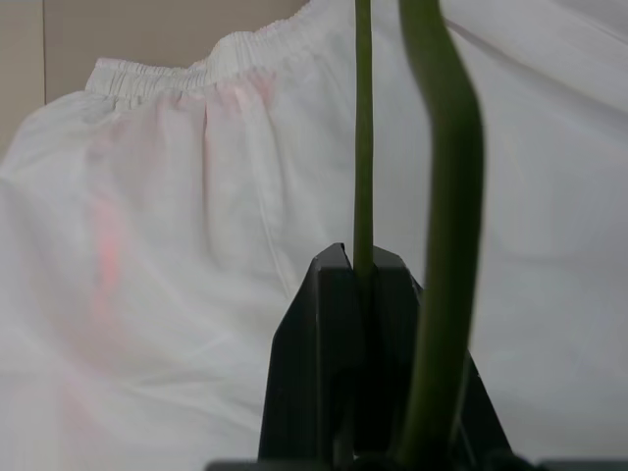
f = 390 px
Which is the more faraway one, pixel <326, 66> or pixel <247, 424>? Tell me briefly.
Pixel <326, 66>, I'd say.
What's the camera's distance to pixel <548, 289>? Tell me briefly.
About 0.157m from the camera.
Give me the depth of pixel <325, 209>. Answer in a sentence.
That's 0.191m.
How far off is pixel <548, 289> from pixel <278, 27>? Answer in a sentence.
It's about 0.201m.
